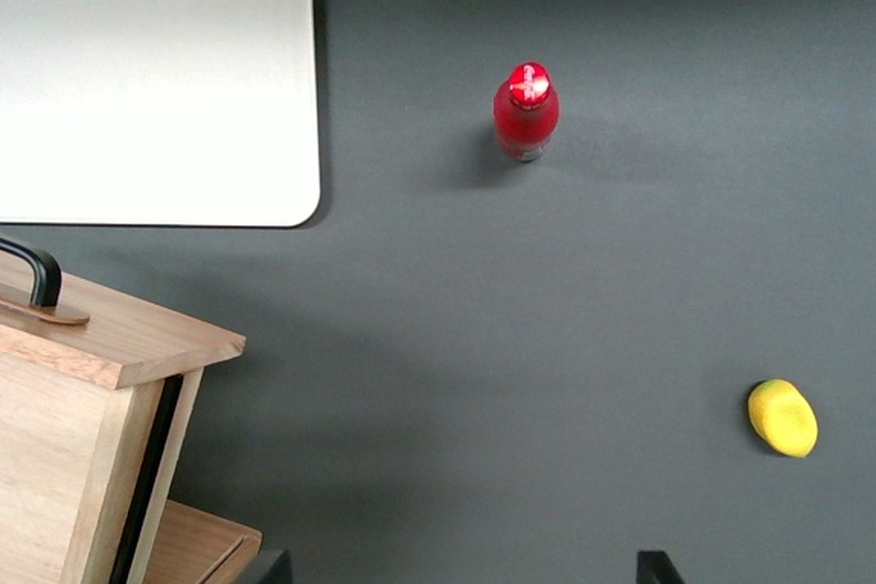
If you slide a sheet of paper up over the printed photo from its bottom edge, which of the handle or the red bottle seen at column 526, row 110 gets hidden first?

the handle

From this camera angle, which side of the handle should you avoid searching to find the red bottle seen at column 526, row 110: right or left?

left

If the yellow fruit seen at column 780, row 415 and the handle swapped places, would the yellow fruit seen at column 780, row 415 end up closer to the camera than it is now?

yes

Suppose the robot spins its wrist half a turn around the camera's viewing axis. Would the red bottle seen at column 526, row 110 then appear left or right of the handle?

left

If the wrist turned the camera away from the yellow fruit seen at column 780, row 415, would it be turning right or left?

left

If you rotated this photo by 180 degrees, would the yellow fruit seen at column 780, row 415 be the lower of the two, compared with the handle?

no

